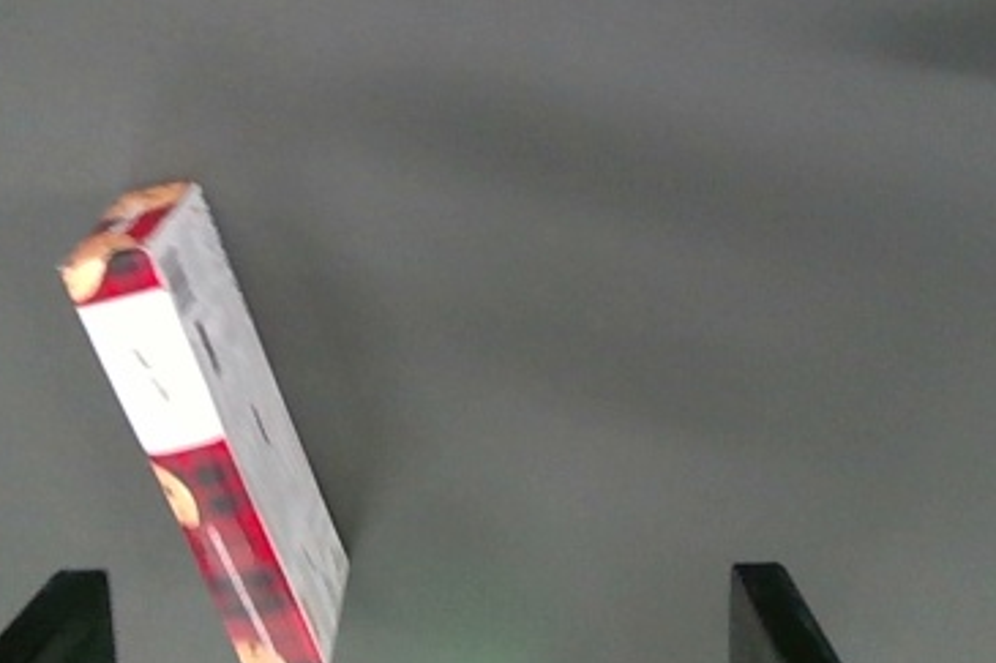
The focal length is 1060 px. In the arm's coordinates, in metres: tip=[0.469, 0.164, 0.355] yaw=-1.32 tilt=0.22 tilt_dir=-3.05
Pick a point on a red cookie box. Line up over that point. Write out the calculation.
Red cookie box: pixel (206, 429)
Spot straight below the gripper: (484, 65)
Offset right in the picture ≈ -0.123 m
Offset up in the picture ≈ -0.147 m
Picture right, in the arm's axes = (cos(yaw), sin(yaw)) = (cos(-1.32), sin(-1.32)) = (0.248, -0.969)
Picture up, in the arm's axes = (-sin(yaw), cos(yaw)) = (0.969, 0.248)
Move = offset right × picture right + offset up × picture up = -0.123 × (0.248, -0.969) + (-0.147) × (0.969, 0.248) = (-0.173, 0.083) m
Goal = tip + move = (0.469, 0.164) + (-0.173, 0.083) = (0.296, 0.247) m
Distance to move = √((-0.173)² + 0.083²) = 0.192 m
Lined up to begin with (within 0.02 m)? 0.192 ≥ 0.02, so no
